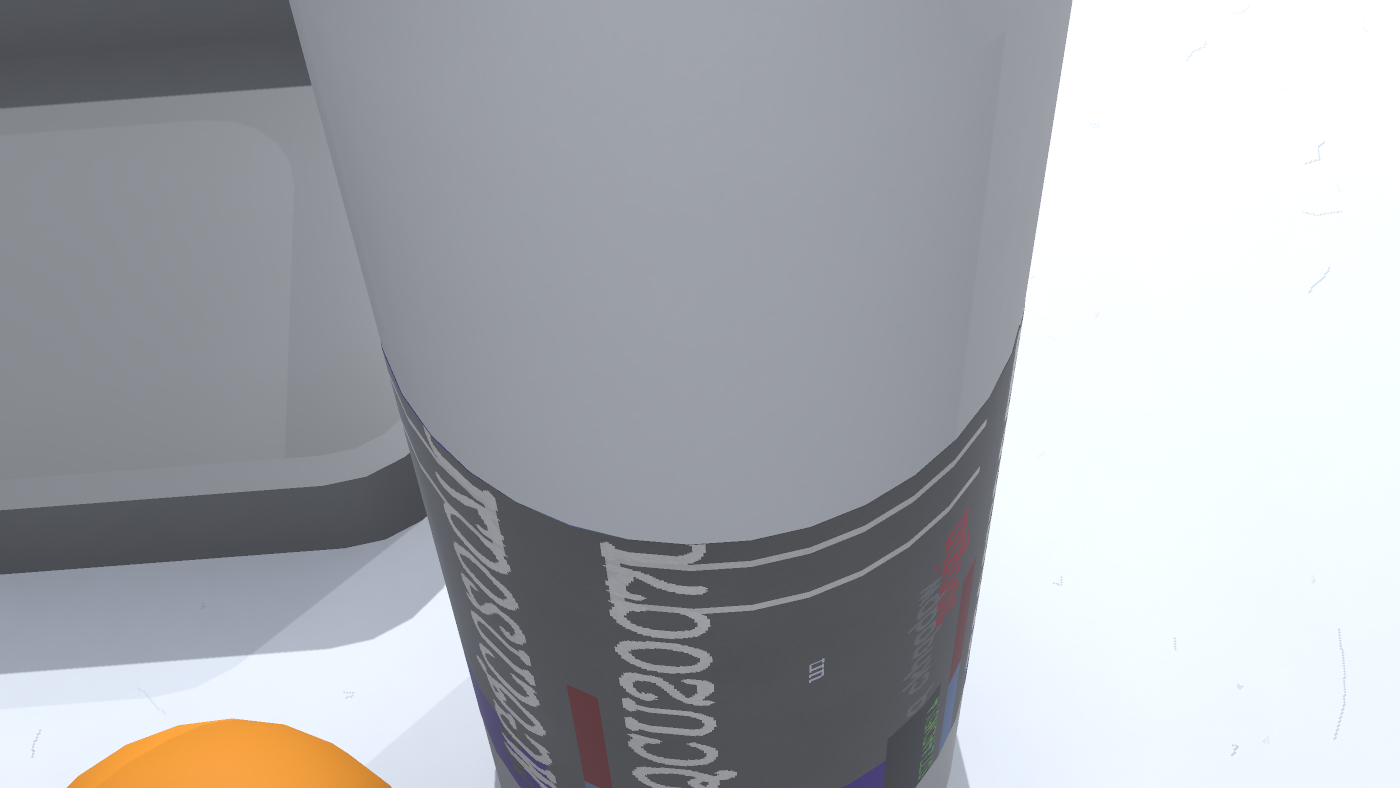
1. depth of the point at (139,256)
About 19.5 inches from the camera.
2. Camera distance of the point at (1164,58)?
It's roughly 20.5 inches from the lens.
3. How far is the point at (1164,58) away from the point at (183,103)?
It's about 9.0 inches.
4. For this image, determine the depth of the point at (228,209).
Close to 19.8 inches.
